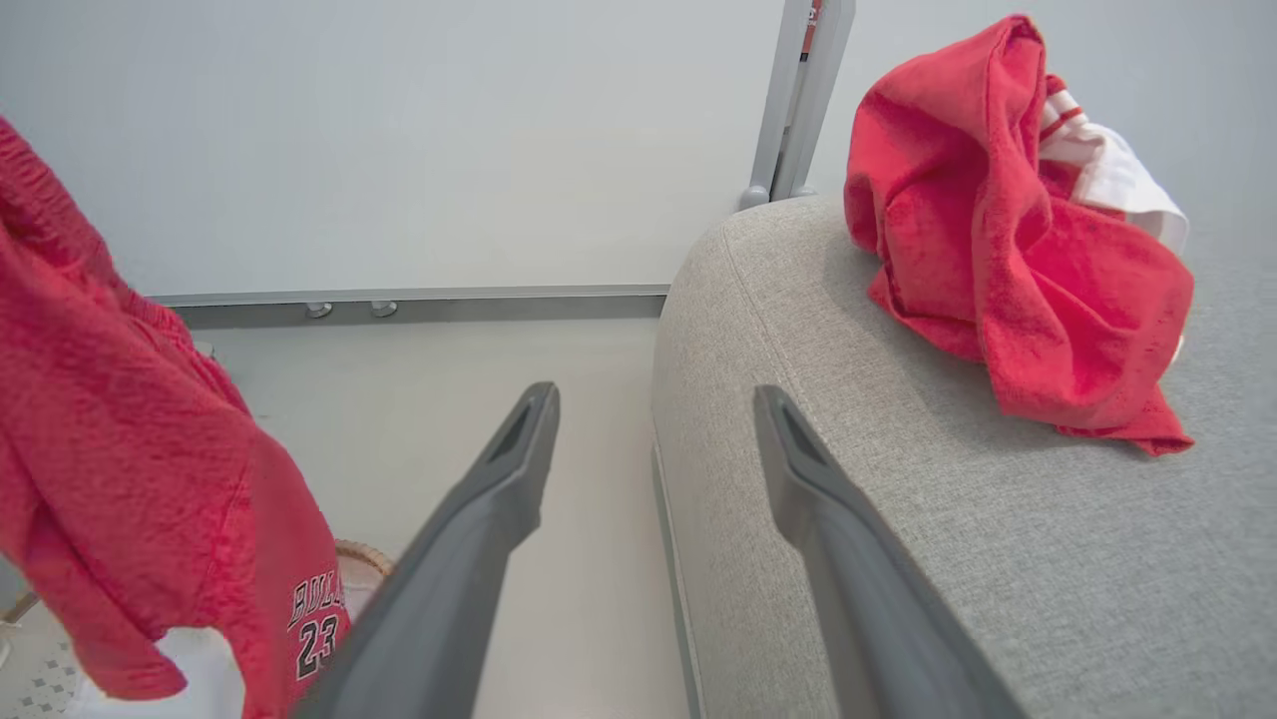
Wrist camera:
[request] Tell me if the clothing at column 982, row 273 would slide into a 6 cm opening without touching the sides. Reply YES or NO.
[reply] NO.
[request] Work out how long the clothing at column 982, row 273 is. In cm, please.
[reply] 21.0 cm.
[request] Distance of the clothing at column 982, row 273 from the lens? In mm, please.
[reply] 187 mm.
